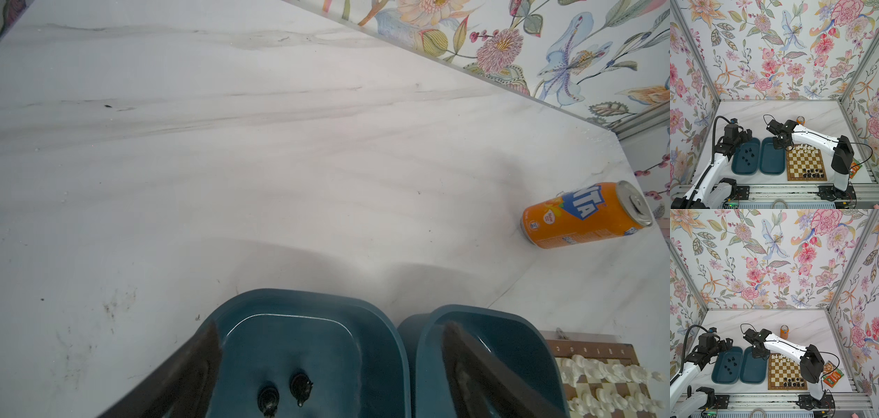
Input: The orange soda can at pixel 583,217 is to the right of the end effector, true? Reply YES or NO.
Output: YES.
